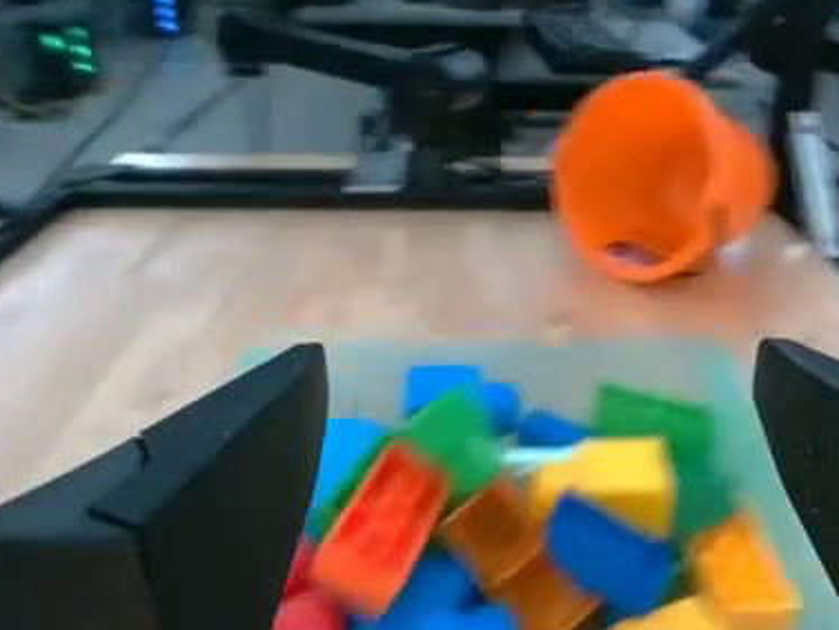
How far are the pincers' tips from the yellow brick at column 739, row 575? Roughly is fine. Tell me briefly.

Around 10 inches, I'd say.

